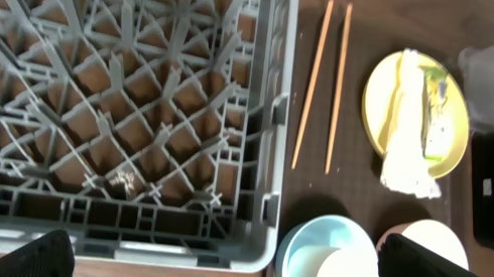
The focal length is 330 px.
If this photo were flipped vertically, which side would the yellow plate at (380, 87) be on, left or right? Right.
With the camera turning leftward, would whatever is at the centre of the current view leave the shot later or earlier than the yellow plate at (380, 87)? Later.
